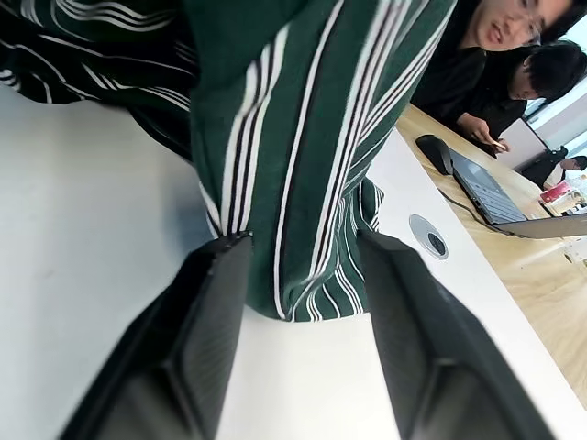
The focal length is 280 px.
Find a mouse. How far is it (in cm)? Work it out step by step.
Pixel: (433, 147)
Edge pixels: (423, 135), (452, 170)
Apparent size = sqrt((452 - 423)^2 + (170 - 135)^2) = 45 px
Physical size ≈ 8.6 cm
Depth = focal length * physical size / apparent size = 280 * 8.6 / 45 = 53.5 cm
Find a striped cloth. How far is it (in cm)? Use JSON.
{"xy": [304, 89], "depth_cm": 8.9}
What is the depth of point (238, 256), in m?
0.09
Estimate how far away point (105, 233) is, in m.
0.13
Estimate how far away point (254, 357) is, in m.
0.13
